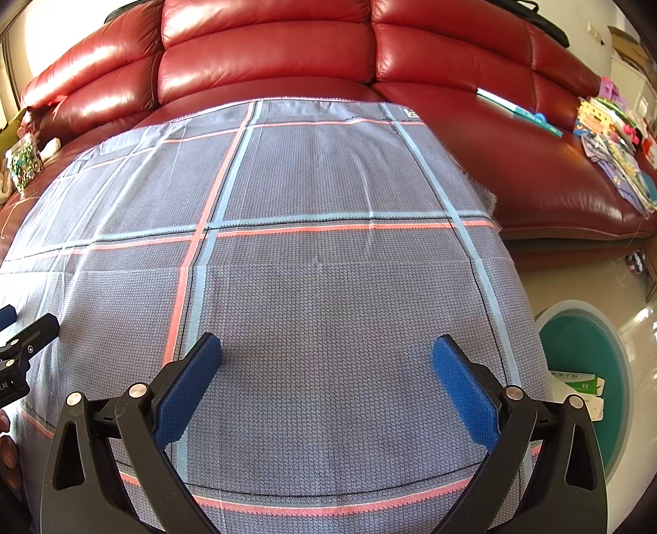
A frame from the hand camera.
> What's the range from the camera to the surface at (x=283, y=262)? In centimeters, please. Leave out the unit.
14.2
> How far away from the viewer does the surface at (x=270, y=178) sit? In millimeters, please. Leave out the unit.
189
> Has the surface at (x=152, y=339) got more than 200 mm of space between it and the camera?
No.
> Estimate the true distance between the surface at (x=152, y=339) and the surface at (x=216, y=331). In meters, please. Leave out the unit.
0.039
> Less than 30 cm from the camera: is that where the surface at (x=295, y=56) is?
No.
